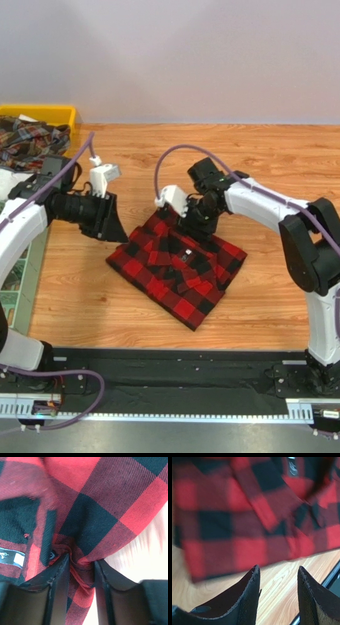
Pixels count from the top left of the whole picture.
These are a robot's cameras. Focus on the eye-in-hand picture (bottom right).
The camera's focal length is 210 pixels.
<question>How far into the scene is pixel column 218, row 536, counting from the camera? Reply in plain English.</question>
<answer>In this image, the depth of pixel column 218, row 536 is roughly 27.1 centimetres.</answer>
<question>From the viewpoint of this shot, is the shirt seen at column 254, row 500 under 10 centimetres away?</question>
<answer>No</answer>
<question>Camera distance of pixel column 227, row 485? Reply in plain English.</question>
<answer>Along the camera's viewing axis, pixel column 227, row 485 is 26.3 centimetres out.</answer>
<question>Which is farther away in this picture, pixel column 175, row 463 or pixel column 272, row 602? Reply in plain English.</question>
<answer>Comparing pixel column 272, row 602 and pixel column 175, row 463, the more distant object is pixel column 272, row 602.</answer>
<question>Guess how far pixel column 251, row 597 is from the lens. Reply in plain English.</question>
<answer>The z-distance from the camera to pixel column 251, row 597 is 9.3 centimetres.</answer>
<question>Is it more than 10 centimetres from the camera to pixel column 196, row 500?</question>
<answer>Yes</answer>
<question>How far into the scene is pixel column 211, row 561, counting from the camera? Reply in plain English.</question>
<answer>Looking through the camera, pixel column 211, row 561 is about 26.9 centimetres away.</answer>
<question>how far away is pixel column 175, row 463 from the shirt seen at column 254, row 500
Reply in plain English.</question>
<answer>The distance of the shirt seen at column 254, row 500 from pixel column 175, row 463 is about 10.2 centimetres.</answer>
